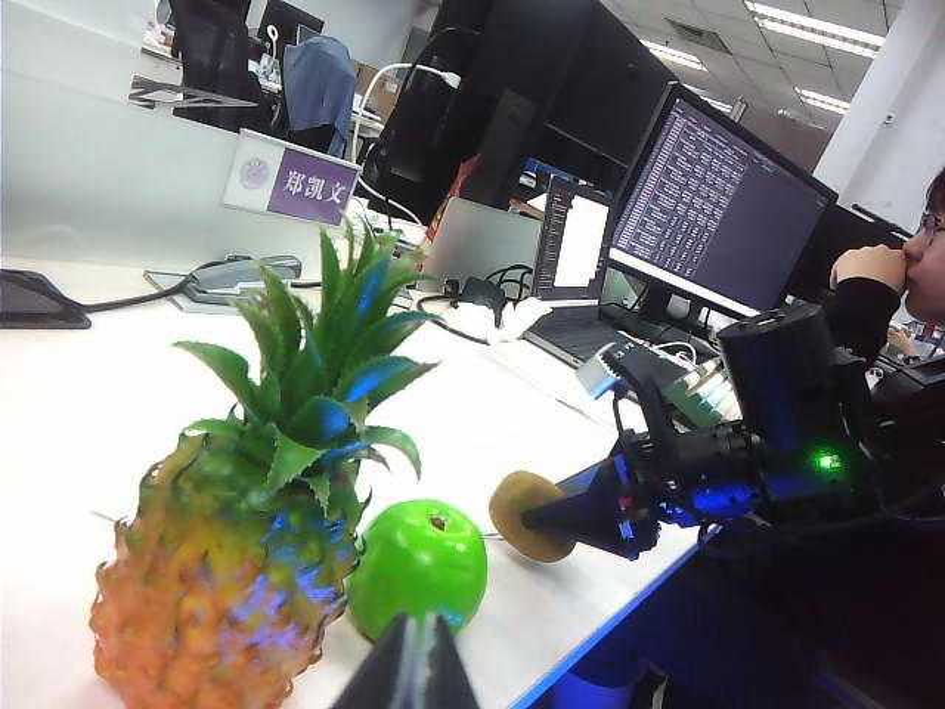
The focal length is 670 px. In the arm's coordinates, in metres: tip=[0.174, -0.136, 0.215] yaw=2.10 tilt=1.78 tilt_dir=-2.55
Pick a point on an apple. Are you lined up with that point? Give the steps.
Apple: pixel (421, 567)
Where the gripper would land, going straight down: below the picture
Gap right in the picture ≈ 0.020 m
Gap up in the picture ≈ 0.223 m
Picture right, in the arm's axes = (cos(yaw), sin(yaw)) = (cos(2.10), sin(2.10)) = (-0.505, 0.863)
Picture up, in the arm's axes = (-sin(yaw), cos(yaw)) = (-0.863, -0.505)
Move = gap right · picture right + gap up · picture up = 0.020 · (-0.505, 0.863) + 0.223 · (-0.863, -0.505) = (-0.203, -0.095) m
New position = tip + move = (0.174, -0.136) + (-0.203, -0.095) = (-0.029, -0.231) m
Length of the move = √((-0.203)² + (-0.095)²) = 0.224 m
Lined up (within 0.02 m)? 0.224 ≥ 0.02, so no
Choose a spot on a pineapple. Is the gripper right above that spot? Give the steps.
Pineapple: pixel (222, 591)
Where the gripper would land, going straight down: below the picture
Gap right in the picture ≈ -0.055 m
Gap up in the picture ≈ 0.133 m
Picture right, in the arm's axes = (cos(yaw), sin(yaw)) = (cos(2.10), sin(2.10)) = (-0.505, 0.863)
Picture up, in the arm's axes = (-sin(yaw), cos(yaw)) = (-0.863, -0.505)
Move = gap right · picture right + gap up · picture up = -0.055 · (-0.505, 0.863) + 0.133 · (-0.863, -0.505) = (-0.087, -0.115) m
New position = tip + move = (0.174, -0.136) + (-0.087, -0.115) = (0.087, -0.251) m
Length of the move = √((-0.087)² + (-0.115)²) = 0.144 m
Lined up (within 0.02 m)? 0.144 ≥ 0.02, so no
